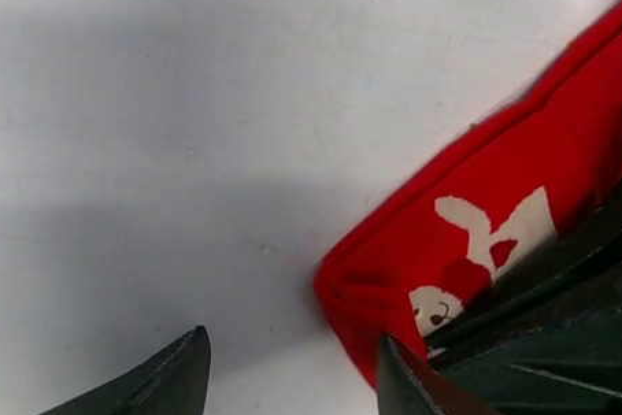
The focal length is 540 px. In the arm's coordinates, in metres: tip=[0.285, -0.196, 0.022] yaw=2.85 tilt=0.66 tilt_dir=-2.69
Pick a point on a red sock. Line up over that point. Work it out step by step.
Red sock: pixel (513, 186)
Spot straight below the gripper: (269, 322)
Error right in the picture ≈ 0.082 m
Error up in the picture ≈ 0.034 m
Picture right, in the arm's axes = (cos(yaw), sin(yaw)) = (cos(2.85), sin(2.85)) = (-0.958, 0.287)
Picture up, in the arm's axes = (-sin(yaw), cos(yaw)) = (-0.287, -0.958)
Move = error right × picture right + error up × picture up = 0.082 × (-0.958, 0.287) + 0.034 × (-0.287, -0.958) = (-0.088, -0.009) m
New position = tip + move = (0.285, -0.196) + (-0.088, -0.009) = (0.197, -0.205) m
Distance to move = √((-0.088)² + (-0.009)²) = 0.088 m
Lined up before moving (within 0.02 m)? 0.088 ≥ 0.02, so no
